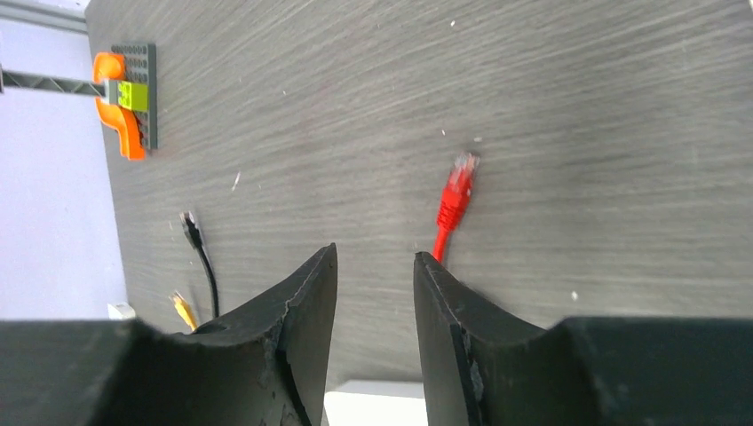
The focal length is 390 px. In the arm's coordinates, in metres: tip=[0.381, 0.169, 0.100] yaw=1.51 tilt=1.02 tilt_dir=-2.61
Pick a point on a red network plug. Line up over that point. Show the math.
Red network plug: pixel (455, 191)
Where the gripper would land: (475, 235)
Gap right in the picture ≈ -0.009 m
Gap up in the picture ≈ 0.023 m
Picture right, in the arm's axes = (cos(yaw), sin(yaw)) = (cos(1.51), sin(1.51)) = (0.061, 0.998)
Picture up, in the arm's axes = (-sin(yaw), cos(yaw)) = (-0.998, 0.061)
Move = gap right × picture right + gap up × picture up = -0.009 × (0.061, 0.998) + 0.023 × (-0.998, 0.061) = (-0.024, -0.008) m
Target = tip + move = (0.381, 0.169) + (-0.024, -0.008) = (0.357, 0.161) m
Distance to move = √((-0.024)² + (-0.008)²) = 0.025 m
Lined up already (within 0.02 m)? 0.025 ≥ 0.02, so no
